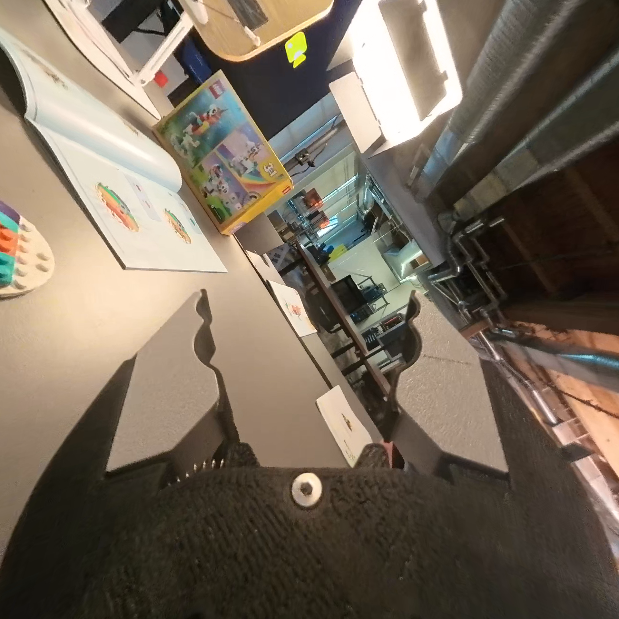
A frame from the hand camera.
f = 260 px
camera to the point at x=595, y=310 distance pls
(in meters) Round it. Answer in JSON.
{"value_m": 2.9}
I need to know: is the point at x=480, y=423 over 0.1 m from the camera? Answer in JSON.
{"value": false}
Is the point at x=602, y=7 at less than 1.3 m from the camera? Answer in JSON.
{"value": false}
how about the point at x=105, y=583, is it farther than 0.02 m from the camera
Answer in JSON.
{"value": true}
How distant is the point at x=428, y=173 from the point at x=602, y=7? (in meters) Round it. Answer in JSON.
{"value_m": 2.1}
